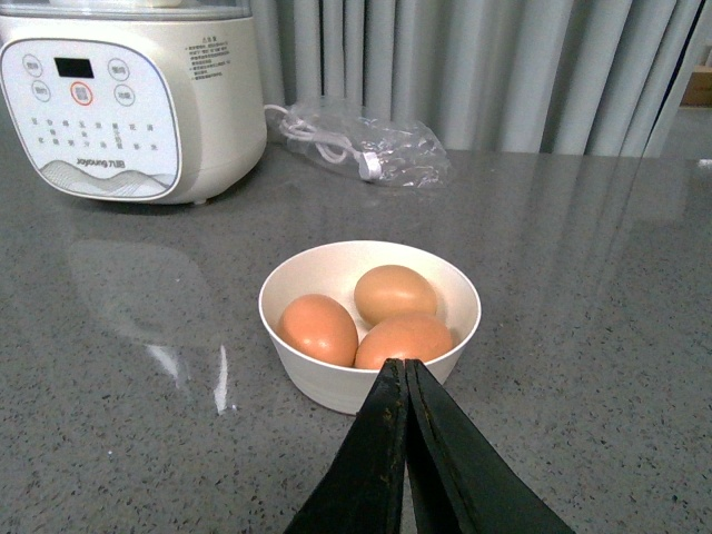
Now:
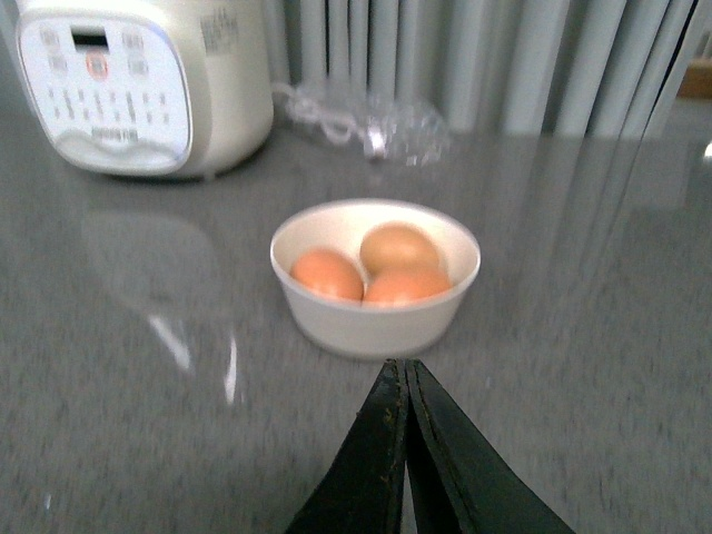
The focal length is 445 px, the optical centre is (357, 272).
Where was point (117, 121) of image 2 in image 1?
[103, 149]
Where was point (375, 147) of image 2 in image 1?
[371, 170]
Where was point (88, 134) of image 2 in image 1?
[73, 161]
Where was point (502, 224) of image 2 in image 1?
[501, 254]
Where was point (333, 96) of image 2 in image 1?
[327, 115]
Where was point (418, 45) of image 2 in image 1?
[415, 62]
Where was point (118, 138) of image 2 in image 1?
[104, 166]
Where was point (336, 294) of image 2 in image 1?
[328, 349]
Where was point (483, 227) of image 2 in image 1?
[482, 258]
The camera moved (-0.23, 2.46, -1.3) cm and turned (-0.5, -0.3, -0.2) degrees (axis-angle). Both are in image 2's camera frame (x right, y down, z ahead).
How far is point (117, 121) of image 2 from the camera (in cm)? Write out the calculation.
Same point in image 1: (103, 149)
Lens distortion: small
With the camera's turn undone = (103, 149) rotated by (0.5, 0.3, 0.2) degrees = (106, 144)
Disparity in y = 144 − 121 = 23 px
Pixels from centre = 144 − 272 = -128 px
Depth = (focal length × move down − pixels from centre × move ahead) ÷ disparity = (445 × 2.46 − (-128) × (-1.3)) ÷ 23 = (1094.7 − 166.4) ÷ 23 = 928.3 ÷ 23 = 40.4 cm
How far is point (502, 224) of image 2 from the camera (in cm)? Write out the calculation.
Same point in image 1: (501, 254)
Lens distortion: small
With the camera's turn undone = (501, 254) rotated by (0.5, 0.3, 0.2) degrees = (504, 251)
Disparity in y = 251 − 224 = 27 px
Pixels from centre = 251 − 272 = -21 px
Depth = (focal length × move down − pixels from centre × move ahead) ÷ disparity = (445 × 2.46 − (-21) × (-1.3)) ÷ 27 = (1094.7 − 27.3) ÷ 27 = 1067.4 ÷ 27 = 39.5 cm
